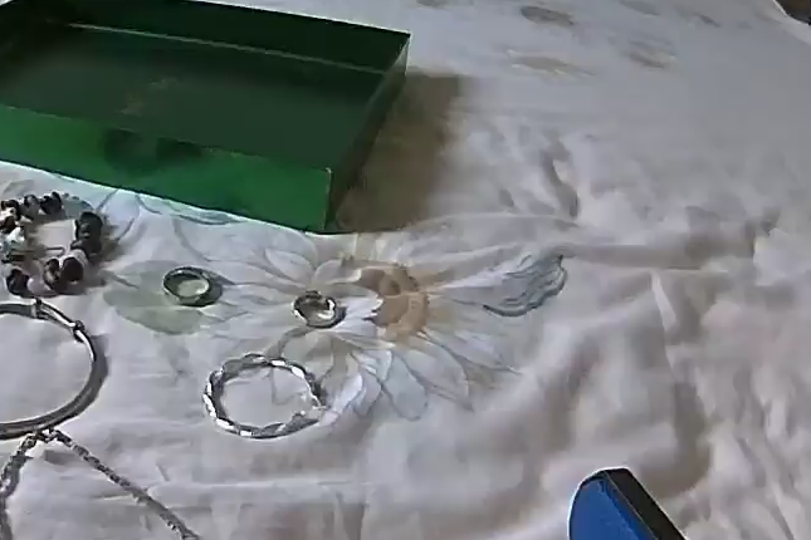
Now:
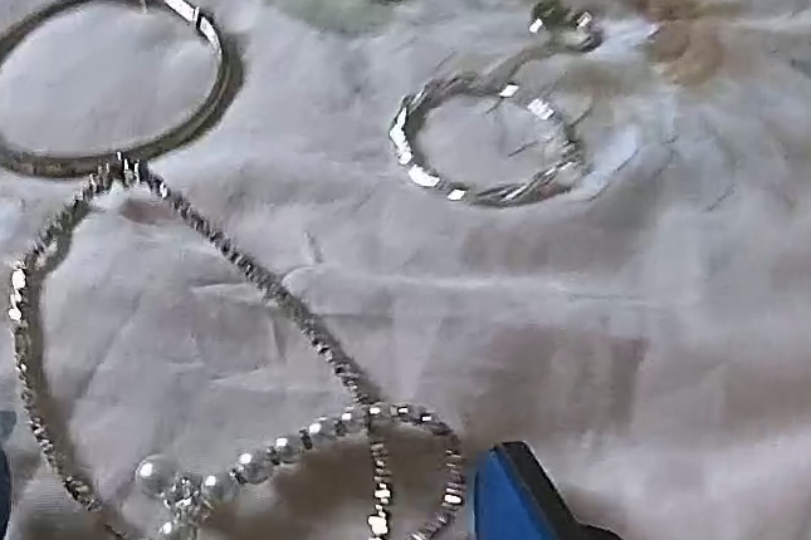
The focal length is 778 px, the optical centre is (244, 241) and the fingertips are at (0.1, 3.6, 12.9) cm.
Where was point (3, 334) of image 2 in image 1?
out of view
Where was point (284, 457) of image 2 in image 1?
out of view
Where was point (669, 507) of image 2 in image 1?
out of view
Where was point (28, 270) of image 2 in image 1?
out of view
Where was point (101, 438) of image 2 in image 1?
out of view
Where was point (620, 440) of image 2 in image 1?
out of view
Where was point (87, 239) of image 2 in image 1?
[28, 476]
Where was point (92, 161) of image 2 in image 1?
[20, 427]
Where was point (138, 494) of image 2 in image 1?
out of view
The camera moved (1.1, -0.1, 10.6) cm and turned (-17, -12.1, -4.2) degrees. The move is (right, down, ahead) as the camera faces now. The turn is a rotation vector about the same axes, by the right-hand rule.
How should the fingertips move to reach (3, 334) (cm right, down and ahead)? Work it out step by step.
Match in image 1: out of view, so can't triangulate
Depth by eye ≈ 13.7 cm
Right of the camera ≈ -4.4 cm
Down from the camera ≈ 1.7 cm
From the fingertips = (right, down, depth) − fingertips = (-4.4, 1.7, 13.7) − (0.1, 3.6, 12.9) = (-4.5, -1.9, 0.8) cm
Between the fingers? maybe
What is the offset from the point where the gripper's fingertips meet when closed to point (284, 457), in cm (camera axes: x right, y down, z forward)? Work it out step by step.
Match in image 1: out of view, so can't triangulate
Depth by eye ≈ 12.1 cm
Right of the camera = (x − centre x) × depth ÷ focal length = (284 − 244) × 12.1 ÷ 778 = 0.6 cm
Down from the camera = (y − centre y) × depth ÷ focal length = (457 − 241) × 12.1 ÷ 778 = 3.4 cm
From the fingertips = (right, down, depth) − fingertips = (0.6, 3.4, 12.1) − (0.1, 3.6, 12.9) = (0.5, -0.2, -0.8) cm
Between the fingers? yes
